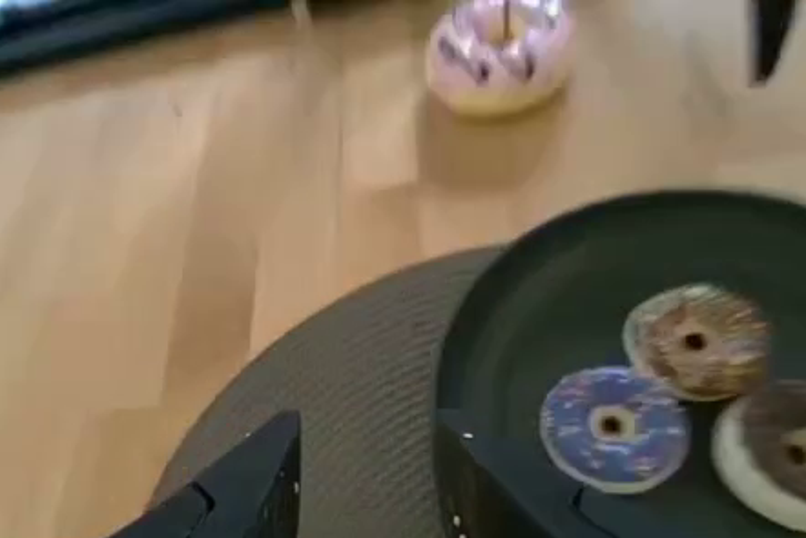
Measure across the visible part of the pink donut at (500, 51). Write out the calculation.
Actual size ≈ 7.4 cm
Edges: (427, 58), (564, 58)
Size in the image = 564 - 427 = 137 px
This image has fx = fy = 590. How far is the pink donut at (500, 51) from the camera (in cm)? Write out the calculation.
Depth = focal length * actual size / size in the image = 590 * 7.4 / 137 = 31.9 cm
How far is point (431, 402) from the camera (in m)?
0.262
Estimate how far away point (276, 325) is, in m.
0.314
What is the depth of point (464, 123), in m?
0.344
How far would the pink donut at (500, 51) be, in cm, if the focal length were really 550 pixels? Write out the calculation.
Depth = focal length * actual size / size in the image = 550 * 7.4 / 137 = 29.7 cm
